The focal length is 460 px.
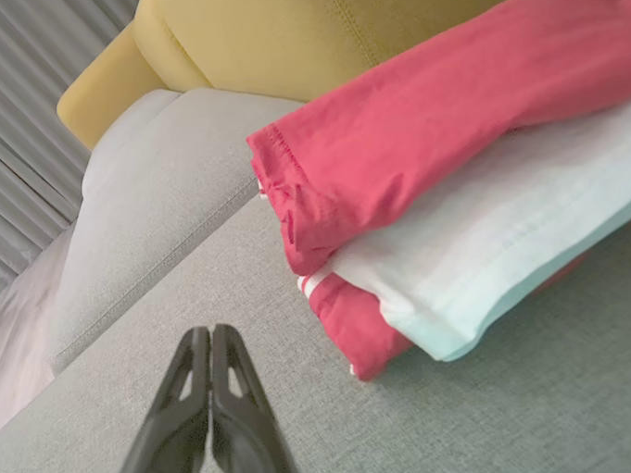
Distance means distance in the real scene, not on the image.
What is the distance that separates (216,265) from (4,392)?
1794 millimetres

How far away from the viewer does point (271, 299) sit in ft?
0.90

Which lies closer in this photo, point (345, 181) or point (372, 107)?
point (345, 181)

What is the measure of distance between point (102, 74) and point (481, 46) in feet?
8.89

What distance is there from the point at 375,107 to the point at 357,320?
0.10m

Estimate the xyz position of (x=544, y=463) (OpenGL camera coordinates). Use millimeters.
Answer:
(68, -68, -145)

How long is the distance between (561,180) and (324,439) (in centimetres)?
12.4

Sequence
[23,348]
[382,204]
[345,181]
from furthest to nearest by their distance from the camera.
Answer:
[23,348] → [345,181] → [382,204]

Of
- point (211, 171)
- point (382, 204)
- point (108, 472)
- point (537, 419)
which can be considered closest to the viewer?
point (537, 419)

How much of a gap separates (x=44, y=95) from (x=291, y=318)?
3.60 m

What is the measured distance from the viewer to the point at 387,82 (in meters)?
0.24

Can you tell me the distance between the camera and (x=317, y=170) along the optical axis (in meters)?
0.22

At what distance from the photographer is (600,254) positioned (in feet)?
0.62

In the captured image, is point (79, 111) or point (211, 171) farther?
point (79, 111)

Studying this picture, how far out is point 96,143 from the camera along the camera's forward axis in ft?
7.82

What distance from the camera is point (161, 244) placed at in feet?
1.96

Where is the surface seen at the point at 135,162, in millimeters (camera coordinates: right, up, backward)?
(-407, 175, -1019)

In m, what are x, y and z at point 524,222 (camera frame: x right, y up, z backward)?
(0.067, 0.003, -0.169)

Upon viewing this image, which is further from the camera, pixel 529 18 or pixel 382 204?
pixel 529 18

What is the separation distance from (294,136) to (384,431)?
0.15 meters

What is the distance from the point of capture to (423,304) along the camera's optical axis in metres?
0.17

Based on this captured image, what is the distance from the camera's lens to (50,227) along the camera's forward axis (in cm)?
333.5

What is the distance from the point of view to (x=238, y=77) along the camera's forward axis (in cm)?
105.9
